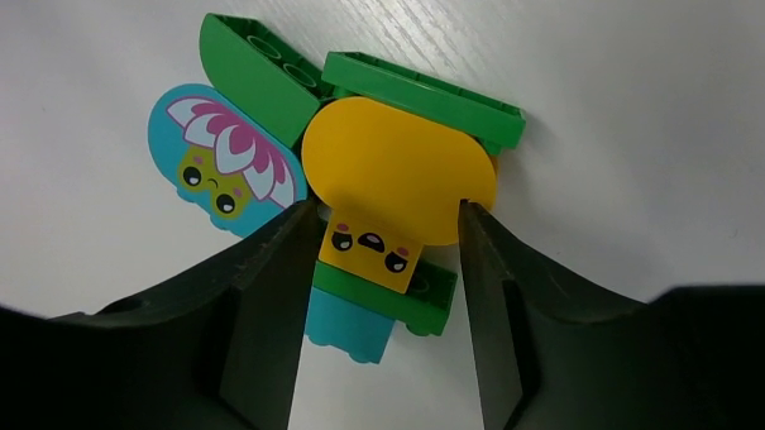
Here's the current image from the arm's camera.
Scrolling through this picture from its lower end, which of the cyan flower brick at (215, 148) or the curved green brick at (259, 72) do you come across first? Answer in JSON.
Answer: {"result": "the cyan flower brick"}
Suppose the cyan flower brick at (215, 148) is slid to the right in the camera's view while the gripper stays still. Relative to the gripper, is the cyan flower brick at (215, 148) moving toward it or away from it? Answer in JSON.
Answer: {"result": "toward it"}
